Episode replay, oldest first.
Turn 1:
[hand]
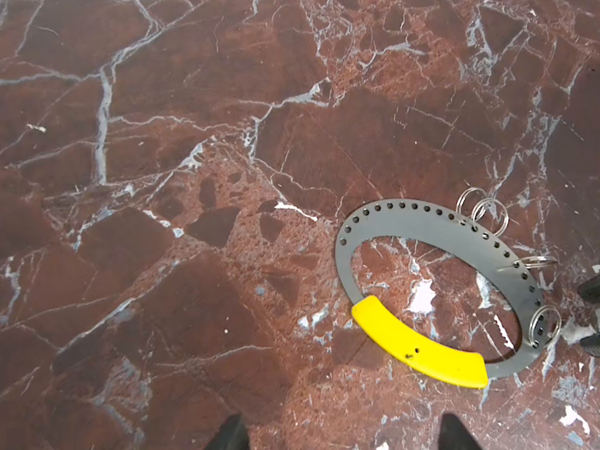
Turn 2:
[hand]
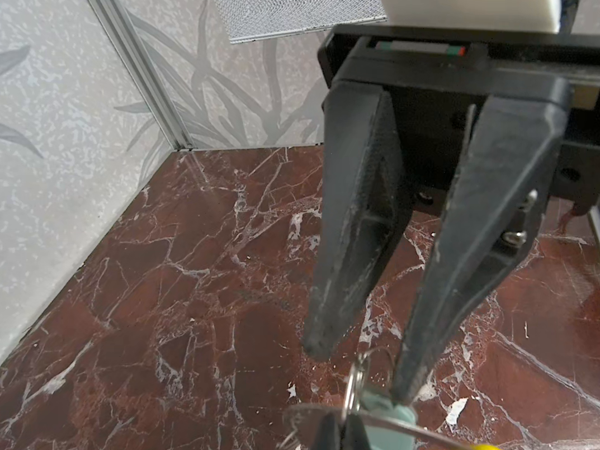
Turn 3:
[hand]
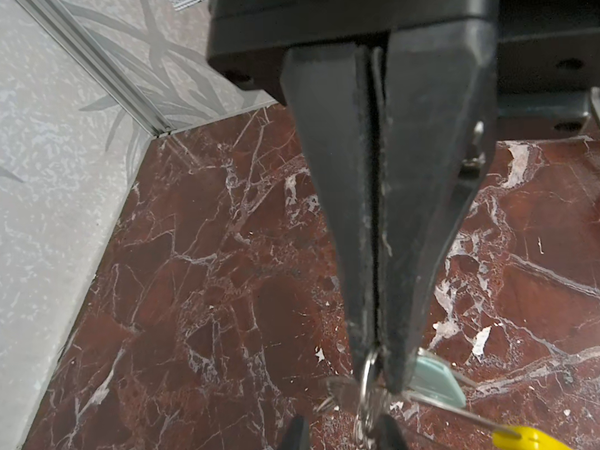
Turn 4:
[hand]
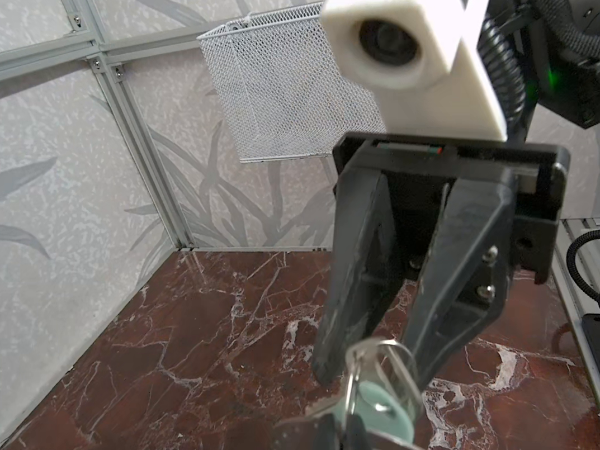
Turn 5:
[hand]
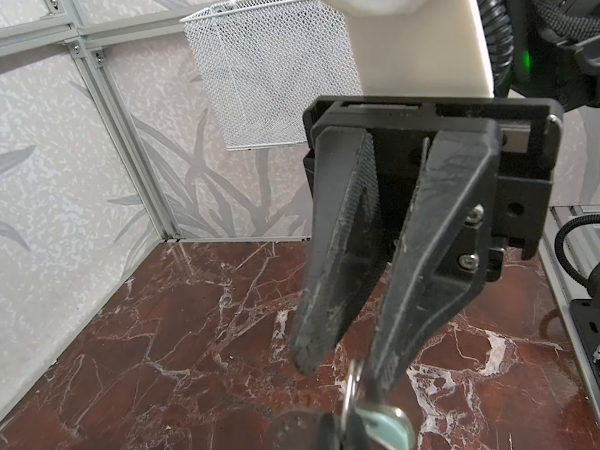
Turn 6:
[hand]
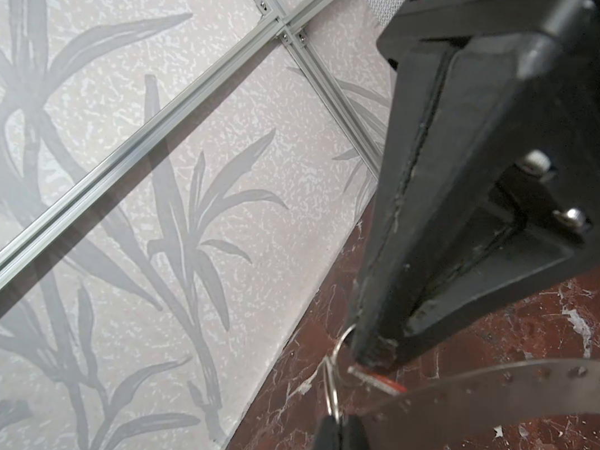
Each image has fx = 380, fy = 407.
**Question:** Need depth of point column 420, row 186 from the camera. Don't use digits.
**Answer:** three inches

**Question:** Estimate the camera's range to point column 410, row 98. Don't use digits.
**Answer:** four inches

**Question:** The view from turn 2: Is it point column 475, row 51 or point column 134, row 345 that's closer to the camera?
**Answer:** point column 475, row 51

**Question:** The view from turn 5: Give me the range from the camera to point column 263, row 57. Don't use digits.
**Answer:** twenty-one inches

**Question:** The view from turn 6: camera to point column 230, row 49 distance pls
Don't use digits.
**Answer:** twenty-eight inches

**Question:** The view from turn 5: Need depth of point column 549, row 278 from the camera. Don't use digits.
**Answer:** nineteen inches

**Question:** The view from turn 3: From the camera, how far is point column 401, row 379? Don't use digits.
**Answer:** four inches

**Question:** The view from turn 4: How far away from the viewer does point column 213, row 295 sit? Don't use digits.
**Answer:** twenty-six inches

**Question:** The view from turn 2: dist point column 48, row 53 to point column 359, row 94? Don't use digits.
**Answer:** twenty-seven inches

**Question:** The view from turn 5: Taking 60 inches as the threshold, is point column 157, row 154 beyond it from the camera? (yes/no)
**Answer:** no

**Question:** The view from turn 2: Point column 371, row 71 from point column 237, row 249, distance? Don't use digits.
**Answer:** eighteen inches

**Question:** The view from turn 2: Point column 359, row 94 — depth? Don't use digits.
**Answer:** five inches

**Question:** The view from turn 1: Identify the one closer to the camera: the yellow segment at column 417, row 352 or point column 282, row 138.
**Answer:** the yellow segment at column 417, row 352

